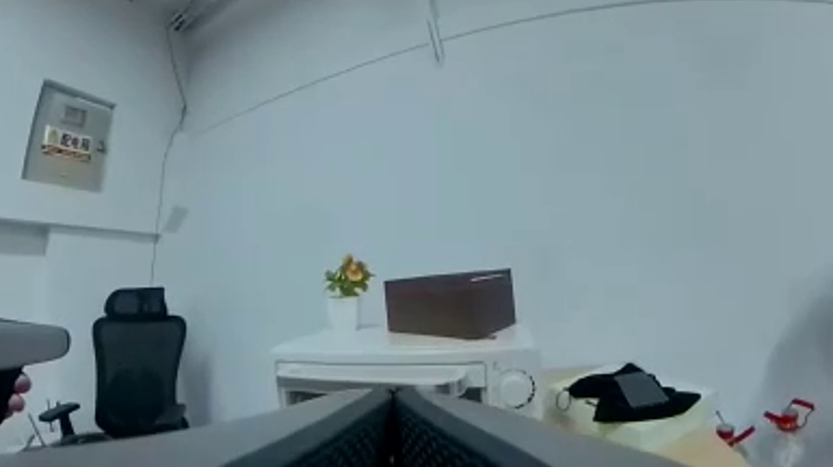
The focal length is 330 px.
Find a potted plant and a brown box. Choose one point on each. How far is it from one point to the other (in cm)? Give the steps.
Potted plant: pixel (351, 277), depth ~ 64.9 cm
Brown box: pixel (472, 303), depth ~ 46.5 cm
Offset across the image ~ 20.4 cm
Depth offset = 64.9 - 46.5 = 18.4 cm
Straight-line distance = sqrt(offset across the image**2 + depth offset**2) = sqrt(20.4**2 + 18.4**2) = 27.5 cm
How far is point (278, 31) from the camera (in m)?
1.68
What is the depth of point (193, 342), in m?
1.68
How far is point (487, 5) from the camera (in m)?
1.28
